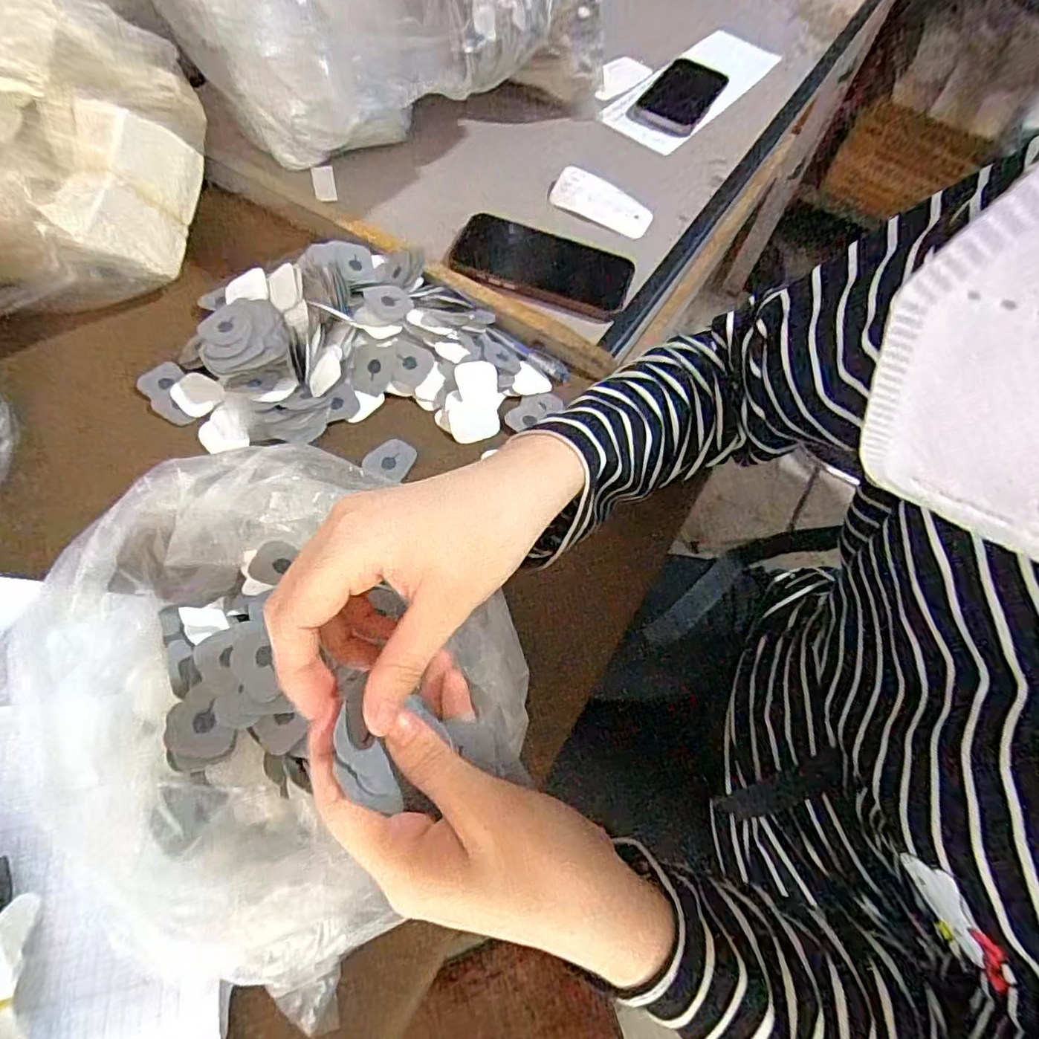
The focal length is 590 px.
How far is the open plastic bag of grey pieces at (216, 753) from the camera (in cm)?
32.2
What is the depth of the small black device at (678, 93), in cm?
70.8
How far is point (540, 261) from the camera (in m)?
0.543
